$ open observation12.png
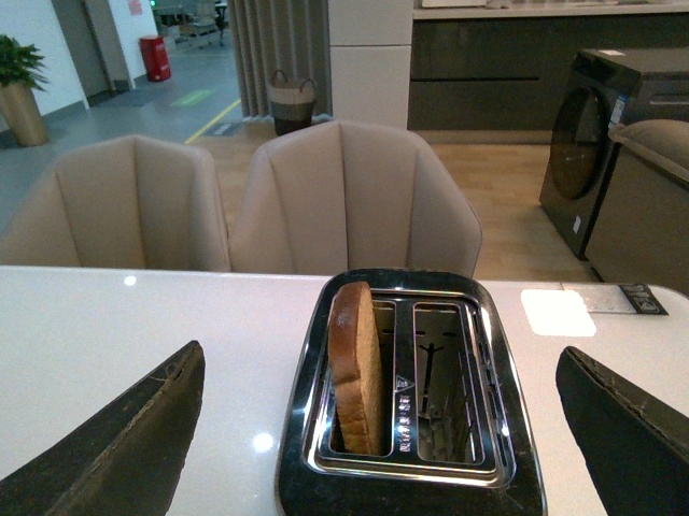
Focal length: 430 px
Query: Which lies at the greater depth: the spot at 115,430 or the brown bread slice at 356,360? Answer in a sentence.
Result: Given the spot at 115,430 and the brown bread slice at 356,360, the farther one from the lens is the brown bread slice at 356,360.
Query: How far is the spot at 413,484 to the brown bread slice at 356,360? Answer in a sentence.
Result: The distance of the spot at 413,484 from the brown bread slice at 356,360 is about 7.7 cm.
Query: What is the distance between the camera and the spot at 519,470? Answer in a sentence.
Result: The distance from the camera to the spot at 519,470 is 23.9 cm.
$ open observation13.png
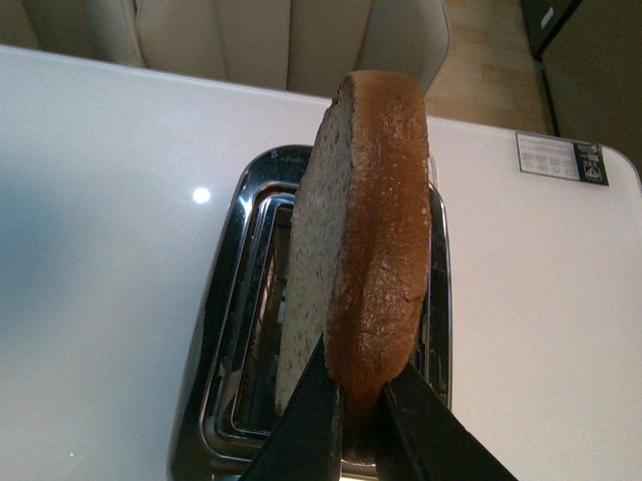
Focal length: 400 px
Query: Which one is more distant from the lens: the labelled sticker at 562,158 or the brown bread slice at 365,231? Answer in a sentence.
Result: Measured from the camera, the farther of the labelled sticker at 562,158 and the brown bread slice at 365,231 is the labelled sticker.
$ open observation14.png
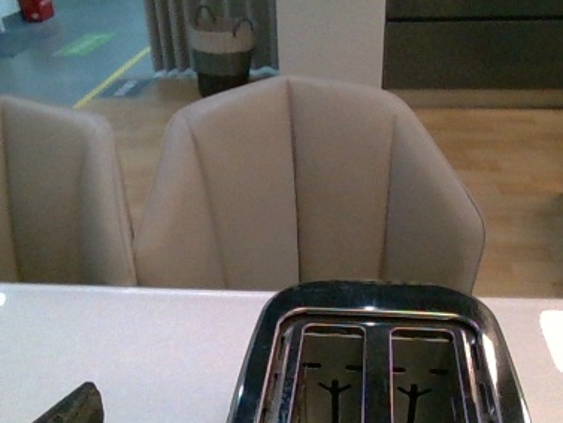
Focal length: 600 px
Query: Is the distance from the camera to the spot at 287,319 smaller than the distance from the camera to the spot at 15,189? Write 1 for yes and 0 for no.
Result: 1
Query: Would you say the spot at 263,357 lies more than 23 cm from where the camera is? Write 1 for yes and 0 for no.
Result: 1
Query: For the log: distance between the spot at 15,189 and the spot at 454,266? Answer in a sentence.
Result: The Euclidean distance from the spot at 15,189 to the spot at 454,266 measures 65.8 cm.
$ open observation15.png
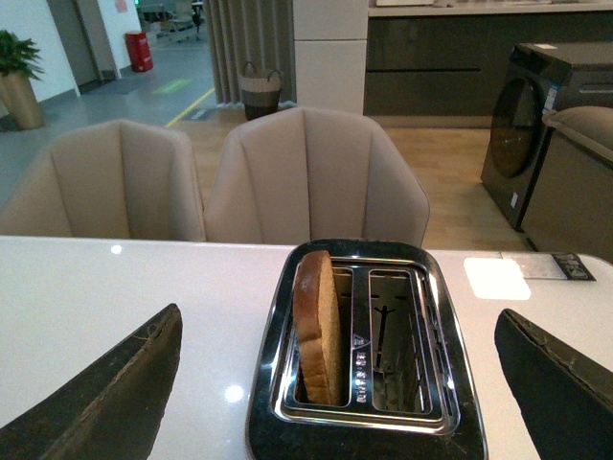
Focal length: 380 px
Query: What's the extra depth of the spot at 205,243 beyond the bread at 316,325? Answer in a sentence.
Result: The front-to-back separation from the bread at 316,325 back to the spot at 205,243 is 48.8 cm.
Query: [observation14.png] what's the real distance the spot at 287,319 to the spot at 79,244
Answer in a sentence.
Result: Measured point to point, the spot at 287,319 and the spot at 79,244 are 55.8 cm apart.
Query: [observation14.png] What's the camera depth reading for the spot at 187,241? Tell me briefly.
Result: The scene depth at the spot at 187,241 is 84.2 cm.
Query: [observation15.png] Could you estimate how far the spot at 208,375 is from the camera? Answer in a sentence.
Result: The camera is separated from the spot at 208,375 by 49.6 cm.
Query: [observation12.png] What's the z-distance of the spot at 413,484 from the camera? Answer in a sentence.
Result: From the lens, the spot at 413,484 is about 23.5 cm away.
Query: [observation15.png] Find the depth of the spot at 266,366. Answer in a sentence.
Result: The camera sees the spot at 266,366 at a depth of 27.9 cm.
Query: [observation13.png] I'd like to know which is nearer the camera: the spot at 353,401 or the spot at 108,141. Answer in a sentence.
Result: Of the spot at 108,141 and the spot at 353,401, the one nearer the lens is the spot at 353,401.
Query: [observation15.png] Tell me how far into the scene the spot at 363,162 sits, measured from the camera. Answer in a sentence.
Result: The camera is separated from the spot at 363,162 by 88.6 cm.
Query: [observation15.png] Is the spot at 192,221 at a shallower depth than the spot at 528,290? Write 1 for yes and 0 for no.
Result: 0
